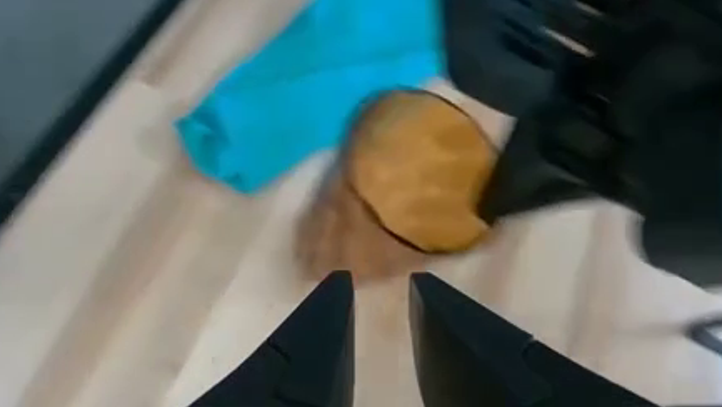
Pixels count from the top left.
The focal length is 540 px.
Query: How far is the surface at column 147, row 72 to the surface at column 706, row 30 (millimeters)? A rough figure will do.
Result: 354
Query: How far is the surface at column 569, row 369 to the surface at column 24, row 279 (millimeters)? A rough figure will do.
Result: 343
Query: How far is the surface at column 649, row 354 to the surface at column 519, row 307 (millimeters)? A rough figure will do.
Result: 104
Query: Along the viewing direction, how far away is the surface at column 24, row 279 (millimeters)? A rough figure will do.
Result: 321
